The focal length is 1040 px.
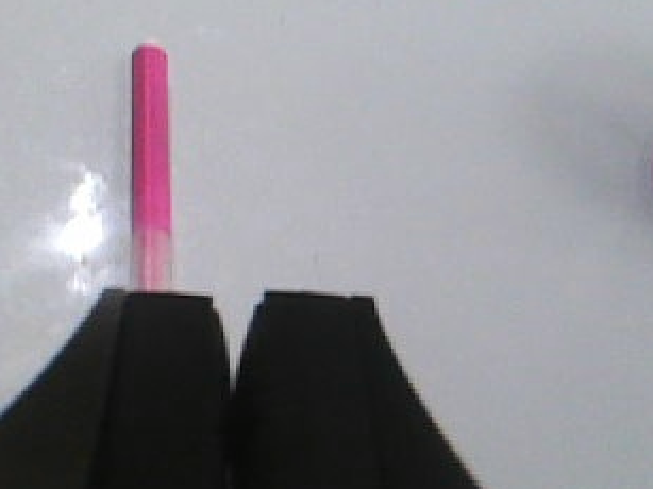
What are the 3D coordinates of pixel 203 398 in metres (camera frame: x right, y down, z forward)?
(-0.011, 0.014, 0.098)

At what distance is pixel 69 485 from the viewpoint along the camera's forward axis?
0.081 m

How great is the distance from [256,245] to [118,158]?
0.067m

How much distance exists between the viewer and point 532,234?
1.352ft

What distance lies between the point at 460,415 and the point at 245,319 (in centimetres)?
8.1

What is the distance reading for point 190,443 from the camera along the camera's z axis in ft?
0.299

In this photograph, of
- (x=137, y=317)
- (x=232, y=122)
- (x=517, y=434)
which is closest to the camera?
(x=137, y=317)

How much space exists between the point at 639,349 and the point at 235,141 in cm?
16.9

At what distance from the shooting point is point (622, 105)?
0.450 meters

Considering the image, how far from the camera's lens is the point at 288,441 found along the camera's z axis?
0.091 meters

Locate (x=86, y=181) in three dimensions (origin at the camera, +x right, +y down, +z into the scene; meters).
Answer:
(-0.094, -0.024, 0.401)

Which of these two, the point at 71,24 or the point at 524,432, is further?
the point at 71,24

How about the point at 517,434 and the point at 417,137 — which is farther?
the point at 417,137

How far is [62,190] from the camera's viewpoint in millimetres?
398

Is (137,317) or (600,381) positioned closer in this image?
(137,317)

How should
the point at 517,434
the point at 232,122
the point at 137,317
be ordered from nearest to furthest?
1. the point at 137,317
2. the point at 517,434
3. the point at 232,122

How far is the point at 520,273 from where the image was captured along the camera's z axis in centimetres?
40.3

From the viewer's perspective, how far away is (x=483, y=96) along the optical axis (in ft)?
1.458

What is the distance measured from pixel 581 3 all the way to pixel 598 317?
158 mm

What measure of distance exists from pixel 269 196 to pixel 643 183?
150 millimetres

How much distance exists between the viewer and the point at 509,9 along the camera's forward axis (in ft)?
1.547

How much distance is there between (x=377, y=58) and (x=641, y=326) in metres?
0.151

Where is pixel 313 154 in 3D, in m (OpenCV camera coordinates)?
(-0.005, -0.036, 0.420)
